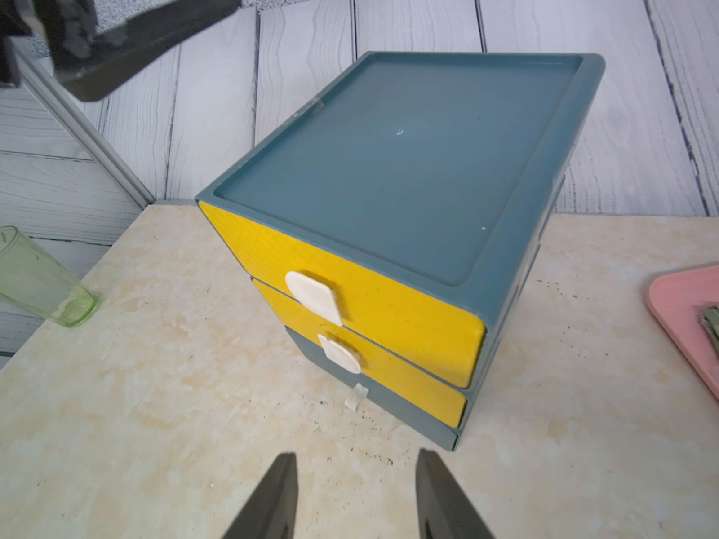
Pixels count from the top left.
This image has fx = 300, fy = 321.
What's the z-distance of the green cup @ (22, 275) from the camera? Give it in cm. 39.9cm
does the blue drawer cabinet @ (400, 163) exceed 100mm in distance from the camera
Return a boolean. True
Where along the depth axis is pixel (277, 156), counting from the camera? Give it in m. 0.197m
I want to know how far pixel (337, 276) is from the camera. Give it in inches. 5.9in
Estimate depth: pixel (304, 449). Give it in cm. 29.9cm
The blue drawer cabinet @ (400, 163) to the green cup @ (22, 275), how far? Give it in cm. 52.3cm
